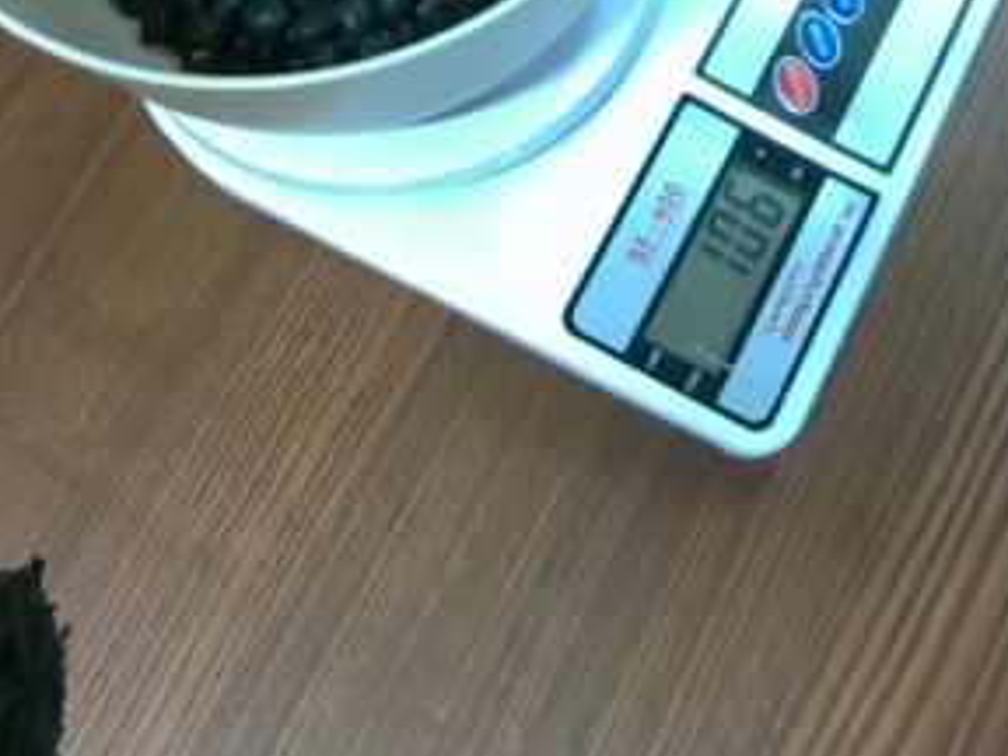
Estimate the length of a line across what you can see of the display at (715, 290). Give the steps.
Real size: about 4.9 cm
Edge pixels: (683, 355), (770, 180)
Size in the image = sqrt((770 - 683)^2 + (355 - 180)^2) = 195 px
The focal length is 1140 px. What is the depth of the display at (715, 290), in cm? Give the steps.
Depth = focal length * real size / size in the image = 1140 * 4.9 / 195 = 28.6 cm
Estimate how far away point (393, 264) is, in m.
0.277
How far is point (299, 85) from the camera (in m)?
0.200
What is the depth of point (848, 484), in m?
0.281
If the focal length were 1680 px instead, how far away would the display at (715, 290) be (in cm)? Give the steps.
Depth = focal length * real size / size in the image = 1680 * 4.9 / 195 = 42.2 cm
